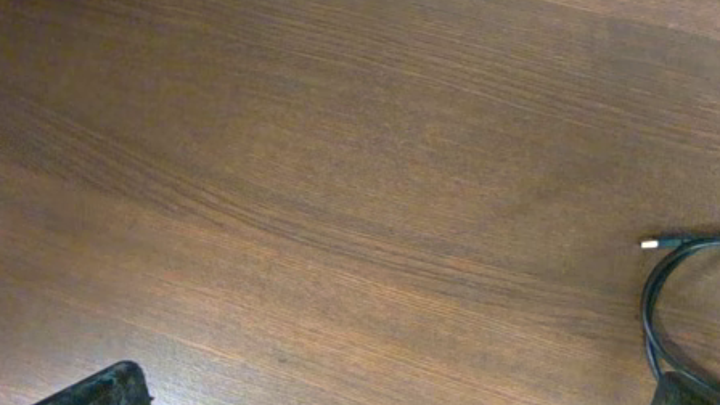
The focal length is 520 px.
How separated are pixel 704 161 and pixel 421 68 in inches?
9.90

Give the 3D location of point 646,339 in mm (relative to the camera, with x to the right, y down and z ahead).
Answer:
(224, 107, 385)

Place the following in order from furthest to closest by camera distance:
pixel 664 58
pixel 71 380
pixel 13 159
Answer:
pixel 13 159 > pixel 71 380 > pixel 664 58

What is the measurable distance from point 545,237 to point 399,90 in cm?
17.9

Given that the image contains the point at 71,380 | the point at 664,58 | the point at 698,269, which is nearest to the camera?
the point at 698,269

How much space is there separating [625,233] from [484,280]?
12.1 centimetres

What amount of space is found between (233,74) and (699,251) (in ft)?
1.41

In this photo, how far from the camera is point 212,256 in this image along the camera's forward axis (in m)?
0.46

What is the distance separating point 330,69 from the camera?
0.48 metres

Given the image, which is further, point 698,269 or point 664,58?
point 664,58

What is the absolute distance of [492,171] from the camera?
435 mm

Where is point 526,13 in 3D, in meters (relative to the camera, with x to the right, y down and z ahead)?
(0.149, -0.169, 0.457)

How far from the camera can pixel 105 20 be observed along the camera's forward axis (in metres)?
0.53

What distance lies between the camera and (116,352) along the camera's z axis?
0.46 metres

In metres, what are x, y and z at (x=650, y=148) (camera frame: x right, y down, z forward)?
(0.242, -0.045, 0.415)

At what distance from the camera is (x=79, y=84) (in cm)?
52.1

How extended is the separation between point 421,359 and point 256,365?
13.7cm

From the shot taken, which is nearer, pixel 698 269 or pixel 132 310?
pixel 698 269

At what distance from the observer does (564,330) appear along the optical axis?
40.0 centimetres

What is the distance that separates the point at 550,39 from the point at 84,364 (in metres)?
0.49

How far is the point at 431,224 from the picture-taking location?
0.44m

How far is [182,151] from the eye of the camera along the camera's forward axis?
1.603 feet

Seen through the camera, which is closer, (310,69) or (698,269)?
(698,269)
